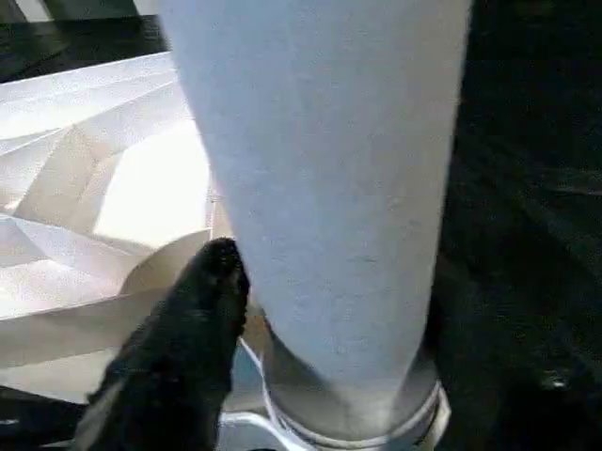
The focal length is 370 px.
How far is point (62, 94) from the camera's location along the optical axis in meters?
0.413

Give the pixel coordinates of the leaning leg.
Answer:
[328, 188]

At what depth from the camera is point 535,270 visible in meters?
0.224

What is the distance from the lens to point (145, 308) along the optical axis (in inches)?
7.34
